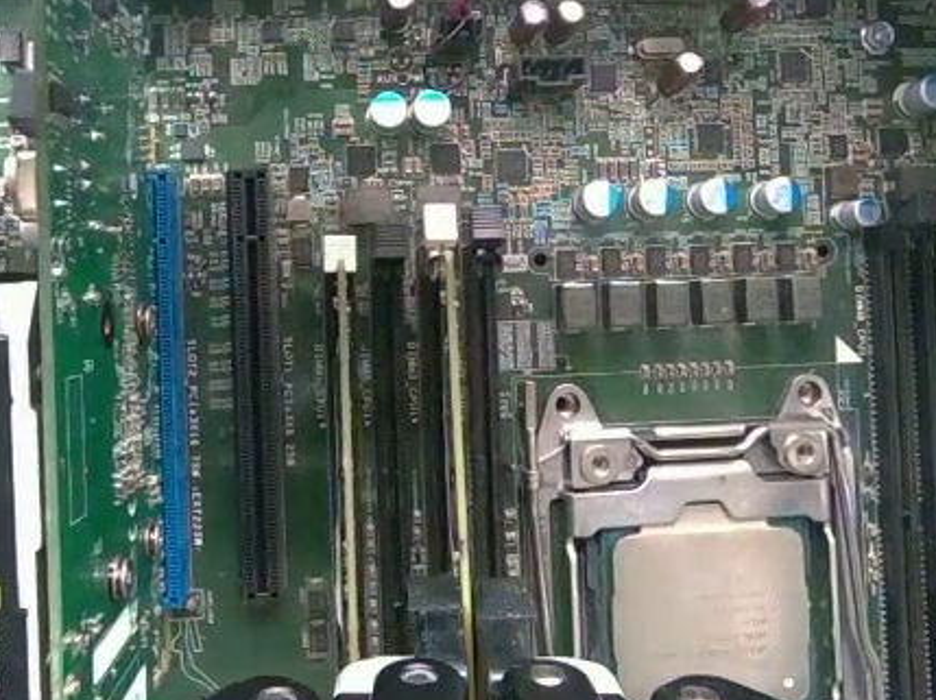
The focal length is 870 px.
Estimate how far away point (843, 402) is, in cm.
19.7
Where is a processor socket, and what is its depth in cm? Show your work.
Position in the image: (710, 587)
Edges: (612, 606), (808, 606)
Size in the image = 808 - 612 = 196 px
True size ~ 4.4 cm
Distance = focal length * true size / size in the image = 870 * 4.4 / 196 = 19.5 cm
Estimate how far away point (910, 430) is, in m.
0.20
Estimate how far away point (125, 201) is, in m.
0.15
